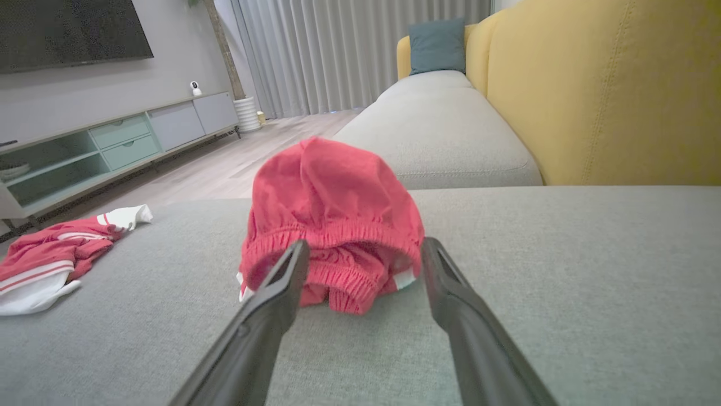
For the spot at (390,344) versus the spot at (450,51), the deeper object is the spot at (450,51).
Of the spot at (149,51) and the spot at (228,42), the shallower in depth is the spot at (149,51).
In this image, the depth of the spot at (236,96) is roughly 3.16 meters.
